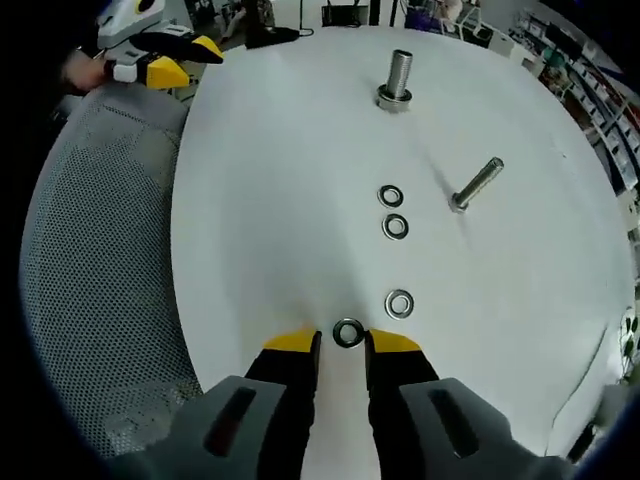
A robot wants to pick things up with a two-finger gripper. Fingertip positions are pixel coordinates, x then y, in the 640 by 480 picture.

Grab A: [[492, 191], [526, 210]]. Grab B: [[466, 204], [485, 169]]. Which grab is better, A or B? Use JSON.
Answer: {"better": "B", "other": "misses"}

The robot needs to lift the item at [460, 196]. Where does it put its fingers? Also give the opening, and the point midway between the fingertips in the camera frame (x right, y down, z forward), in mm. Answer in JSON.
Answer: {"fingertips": [[457, 176], [494, 193]], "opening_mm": 34, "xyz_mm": [103, -39, 123]}

